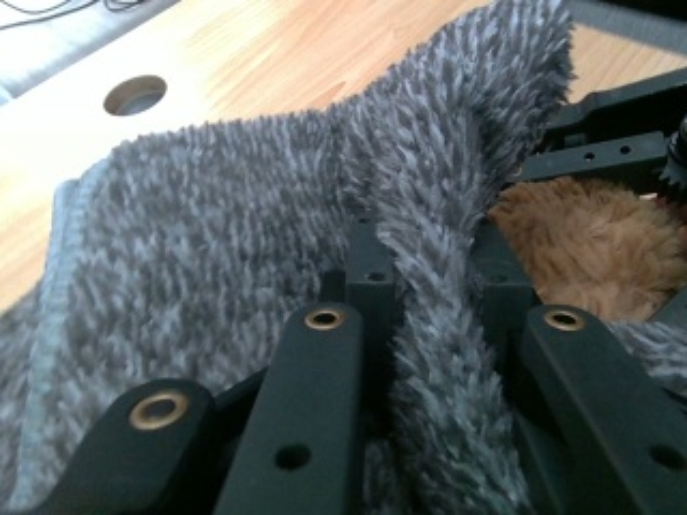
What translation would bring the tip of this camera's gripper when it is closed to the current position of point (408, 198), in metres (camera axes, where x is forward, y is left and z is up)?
(-0.012, 0.002, 0.008)

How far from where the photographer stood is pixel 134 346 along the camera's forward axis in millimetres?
110

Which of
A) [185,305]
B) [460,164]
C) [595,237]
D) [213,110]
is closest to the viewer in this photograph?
[460,164]

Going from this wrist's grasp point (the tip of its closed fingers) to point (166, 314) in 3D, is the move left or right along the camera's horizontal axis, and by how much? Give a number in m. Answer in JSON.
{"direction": "left", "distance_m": 0.058}

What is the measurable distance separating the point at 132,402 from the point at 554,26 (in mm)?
118

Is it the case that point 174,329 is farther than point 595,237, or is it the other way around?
point 595,237

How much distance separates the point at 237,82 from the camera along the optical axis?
36.7 centimetres

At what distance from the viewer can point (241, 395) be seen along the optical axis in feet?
0.244

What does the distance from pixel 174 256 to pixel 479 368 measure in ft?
0.286

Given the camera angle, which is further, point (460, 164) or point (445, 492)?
point (460, 164)

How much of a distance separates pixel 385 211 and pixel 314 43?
12.82 inches

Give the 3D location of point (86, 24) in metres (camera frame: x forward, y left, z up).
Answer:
(1.785, 0.927, 0.849)

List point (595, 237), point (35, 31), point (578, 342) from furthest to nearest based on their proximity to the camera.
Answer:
point (35, 31)
point (595, 237)
point (578, 342)

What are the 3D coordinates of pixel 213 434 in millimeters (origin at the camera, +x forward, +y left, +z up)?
(64, 17, -24)

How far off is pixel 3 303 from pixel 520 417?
0.308 m

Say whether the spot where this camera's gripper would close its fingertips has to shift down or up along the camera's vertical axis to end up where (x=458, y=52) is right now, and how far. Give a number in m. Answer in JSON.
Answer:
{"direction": "up", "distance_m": 0.044}

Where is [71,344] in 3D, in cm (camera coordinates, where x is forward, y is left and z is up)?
(10.9, 5.9, -1.9)

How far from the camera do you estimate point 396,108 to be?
10.5cm

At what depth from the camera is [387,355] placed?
0.085 m

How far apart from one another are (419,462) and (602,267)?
0.114 metres

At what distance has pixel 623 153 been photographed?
0.163 m

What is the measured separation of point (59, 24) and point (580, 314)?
222.5 cm

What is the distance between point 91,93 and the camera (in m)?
0.392

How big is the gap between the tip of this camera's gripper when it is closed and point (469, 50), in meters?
0.046

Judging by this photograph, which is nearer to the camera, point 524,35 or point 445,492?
point 445,492

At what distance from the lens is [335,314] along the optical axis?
0.080 m

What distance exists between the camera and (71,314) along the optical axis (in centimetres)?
11.3
